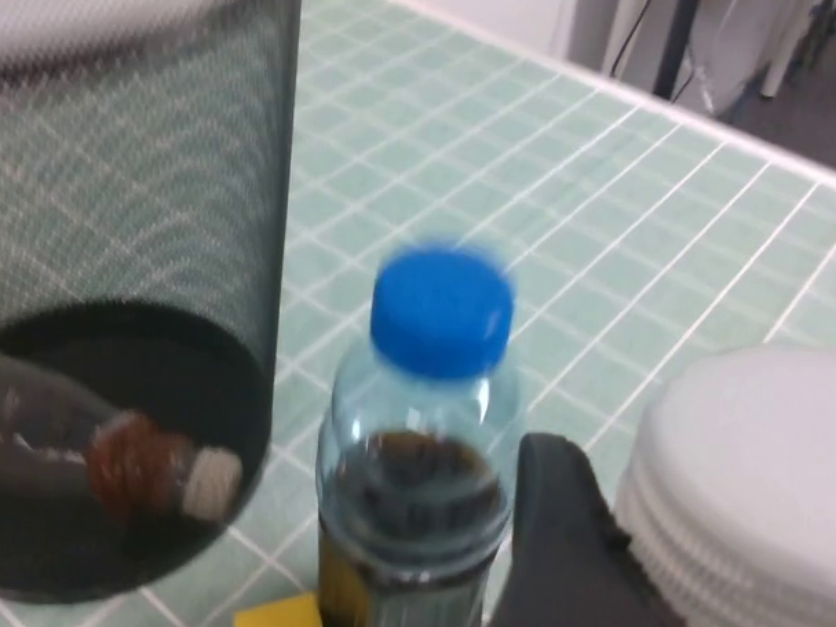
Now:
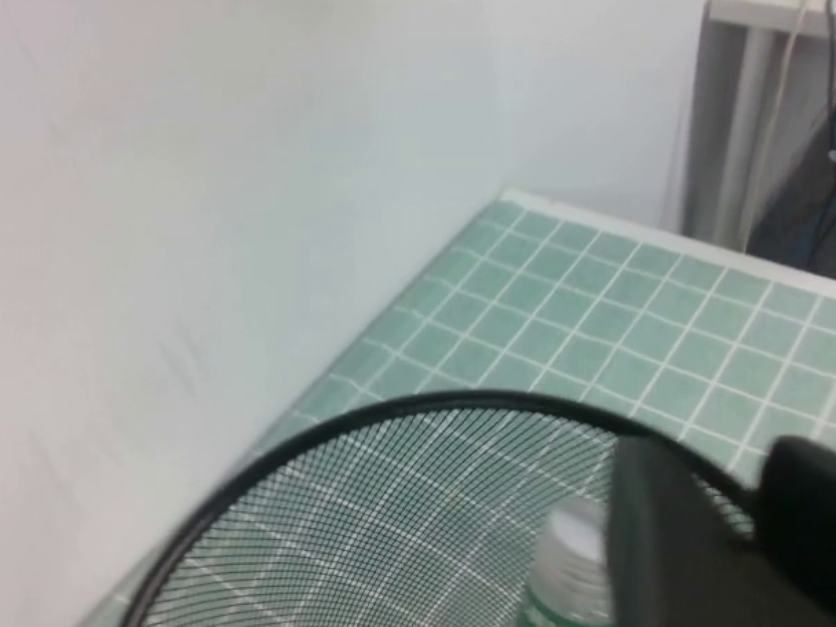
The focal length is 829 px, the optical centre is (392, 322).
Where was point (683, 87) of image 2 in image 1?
out of view
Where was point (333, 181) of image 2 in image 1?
out of view
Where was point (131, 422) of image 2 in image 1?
out of view
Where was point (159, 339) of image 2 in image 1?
out of view
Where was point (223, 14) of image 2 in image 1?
out of view
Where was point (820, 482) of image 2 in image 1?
on the gripper
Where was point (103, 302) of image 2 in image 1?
out of view
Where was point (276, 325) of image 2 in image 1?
out of view
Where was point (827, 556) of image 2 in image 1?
on the gripper
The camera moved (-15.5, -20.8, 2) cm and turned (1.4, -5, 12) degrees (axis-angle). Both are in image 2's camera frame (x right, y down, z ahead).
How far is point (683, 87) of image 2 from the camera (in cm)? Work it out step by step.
Match in image 1: out of view, so can't triangulate
Depth ≈ 111.2 cm
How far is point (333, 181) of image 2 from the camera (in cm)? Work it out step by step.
Match in image 1: out of view, so can't triangulate
Depth ≈ 59.8 cm
